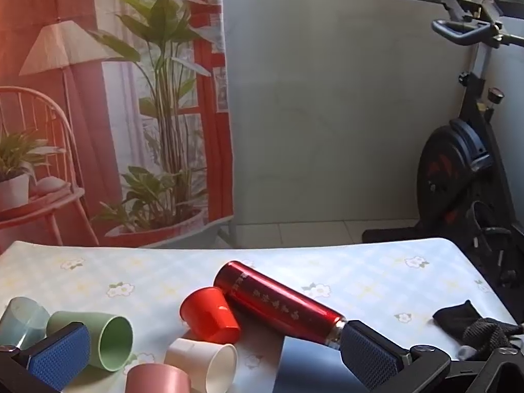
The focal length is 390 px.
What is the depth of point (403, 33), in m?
1.20
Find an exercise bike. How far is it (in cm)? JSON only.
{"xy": [501, 183], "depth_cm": 87.3}
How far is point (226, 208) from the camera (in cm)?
133.0
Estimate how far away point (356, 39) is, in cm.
124.2
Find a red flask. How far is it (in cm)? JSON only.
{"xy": [277, 304], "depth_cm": 46.8}
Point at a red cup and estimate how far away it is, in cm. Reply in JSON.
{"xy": [208, 314], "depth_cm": 46.7}
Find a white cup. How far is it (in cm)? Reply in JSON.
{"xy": [205, 362], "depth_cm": 39.2}
